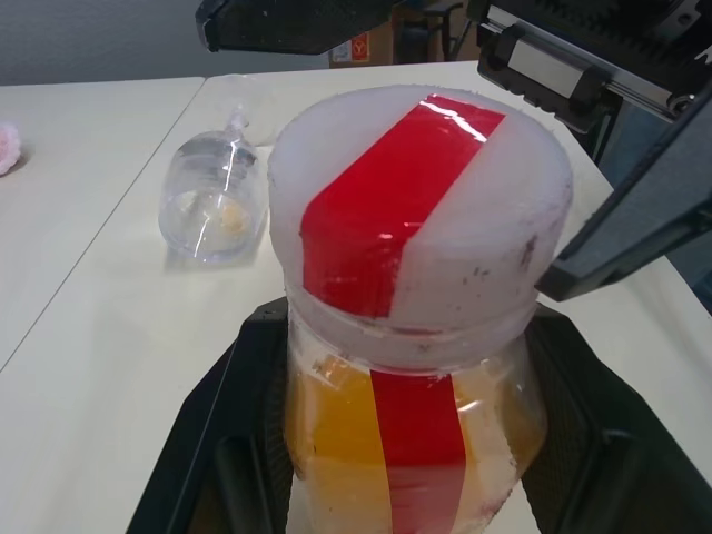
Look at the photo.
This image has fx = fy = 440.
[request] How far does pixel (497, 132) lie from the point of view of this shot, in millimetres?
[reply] Seen from the camera, pixel (497, 132) lies at a depth of 63 millimetres.
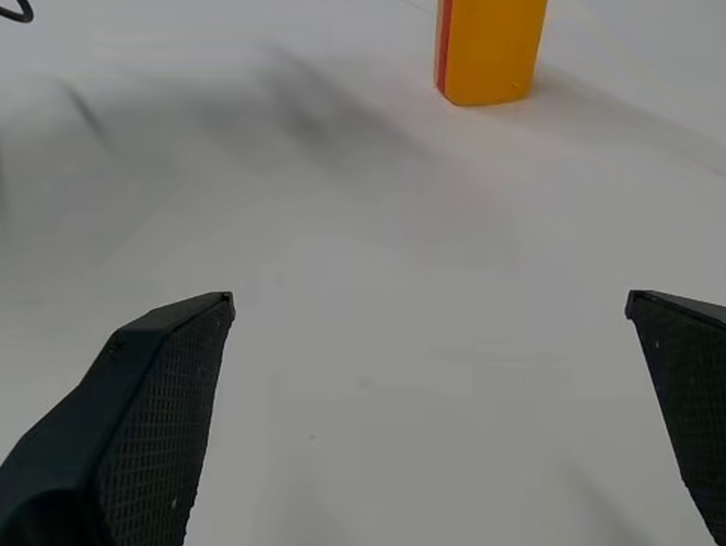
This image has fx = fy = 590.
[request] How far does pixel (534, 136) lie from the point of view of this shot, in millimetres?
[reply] Seen from the camera, pixel (534, 136) lies at a depth of 321 millimetres.
